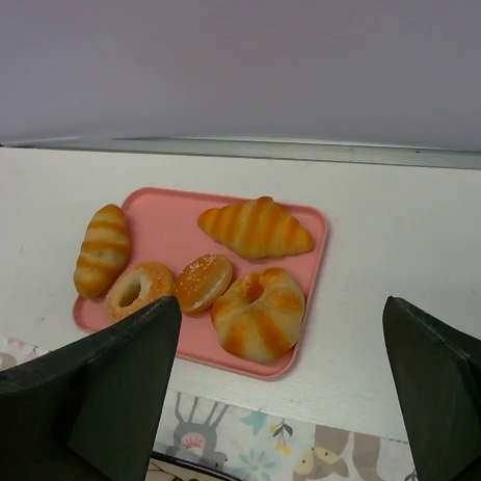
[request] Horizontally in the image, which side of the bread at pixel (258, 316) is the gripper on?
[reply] Right.
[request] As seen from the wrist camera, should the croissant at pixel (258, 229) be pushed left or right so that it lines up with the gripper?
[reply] Right.
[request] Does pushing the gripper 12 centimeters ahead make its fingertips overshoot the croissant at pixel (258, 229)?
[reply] No.
